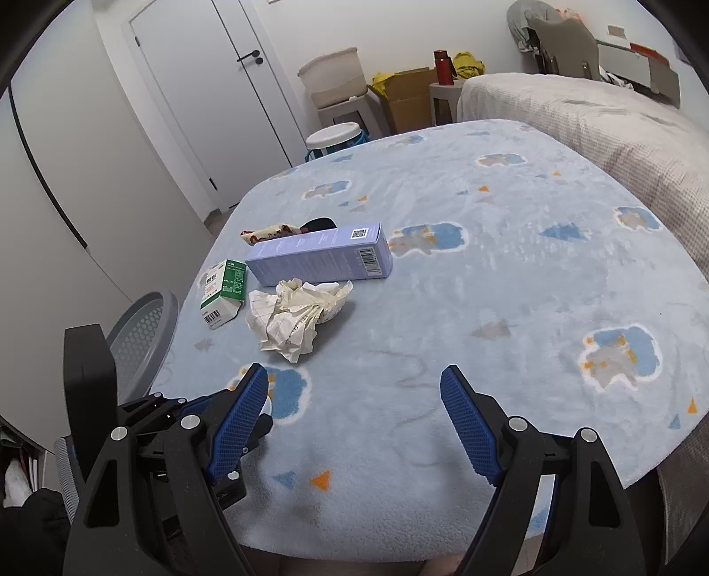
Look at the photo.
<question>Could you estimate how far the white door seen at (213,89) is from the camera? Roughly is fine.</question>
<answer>Maybe 124 cm.</answer>
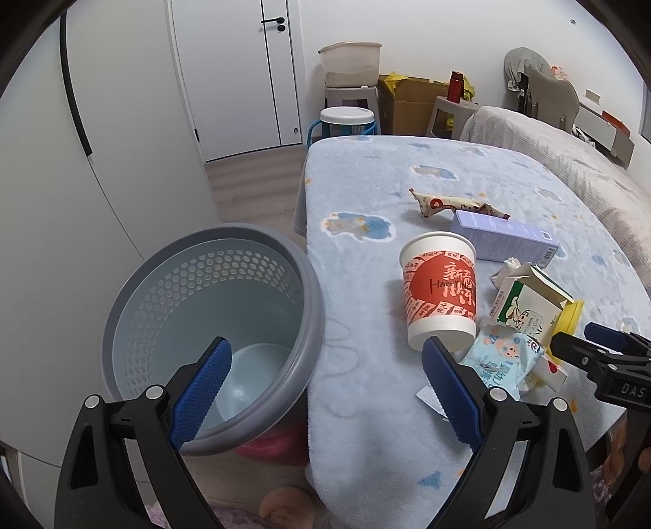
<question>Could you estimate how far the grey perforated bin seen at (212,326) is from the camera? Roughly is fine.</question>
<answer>Maybe 39 cm.</answer>
